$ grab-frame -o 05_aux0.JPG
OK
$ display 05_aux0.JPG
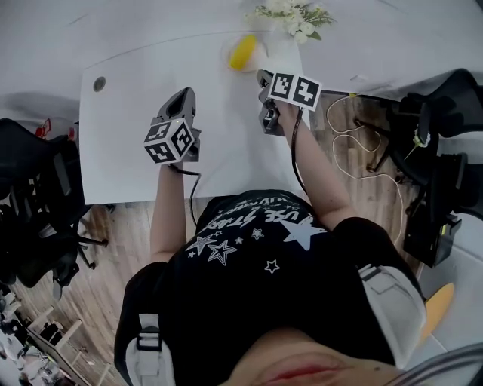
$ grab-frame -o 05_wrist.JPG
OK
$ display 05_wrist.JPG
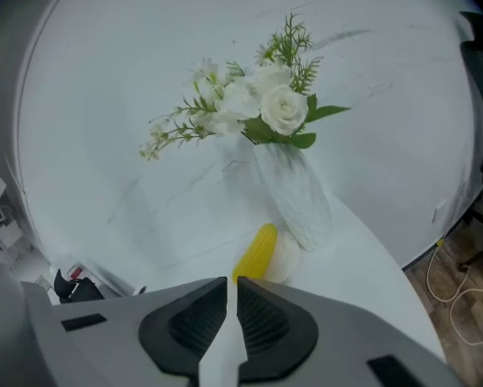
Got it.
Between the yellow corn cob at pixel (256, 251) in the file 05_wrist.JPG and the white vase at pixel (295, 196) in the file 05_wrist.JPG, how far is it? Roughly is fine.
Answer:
approx. 15 cm
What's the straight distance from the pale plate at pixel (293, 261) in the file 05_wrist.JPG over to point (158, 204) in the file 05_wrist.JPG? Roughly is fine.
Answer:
approx. 39 cm
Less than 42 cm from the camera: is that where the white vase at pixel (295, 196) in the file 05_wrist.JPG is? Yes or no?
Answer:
yes
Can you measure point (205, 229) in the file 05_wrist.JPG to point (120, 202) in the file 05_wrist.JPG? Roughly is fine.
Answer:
approx. 32 cm
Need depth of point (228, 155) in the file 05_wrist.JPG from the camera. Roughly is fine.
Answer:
approx. 31 cm
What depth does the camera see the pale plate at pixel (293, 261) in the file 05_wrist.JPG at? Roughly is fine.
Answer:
approx. 24 cm
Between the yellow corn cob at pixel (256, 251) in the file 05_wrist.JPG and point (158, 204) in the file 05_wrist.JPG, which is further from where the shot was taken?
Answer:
point (158, 204) in the file 05_wrist.JPG
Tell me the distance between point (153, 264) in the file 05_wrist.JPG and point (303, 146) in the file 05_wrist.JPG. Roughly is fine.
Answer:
approx. 70 cm
